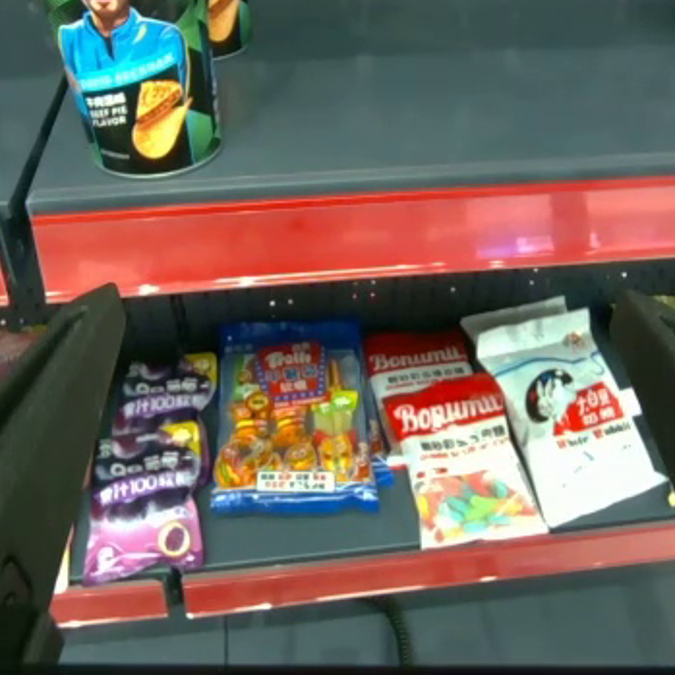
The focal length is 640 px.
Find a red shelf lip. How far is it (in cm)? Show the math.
Position in the image: (184, 248)
Edges: (487, 186), (493, 267)
Apparent size = sqrt((493 - 487)^2 + (267 - 186)^2) = 81 px
Physical size: about 3.8 cm
Depth = focal length * physical size / apparent size = 640 * 3.8 / 81 = 30.0 cm
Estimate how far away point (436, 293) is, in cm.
77.4
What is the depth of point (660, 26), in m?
0.43
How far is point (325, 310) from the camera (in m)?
0.77
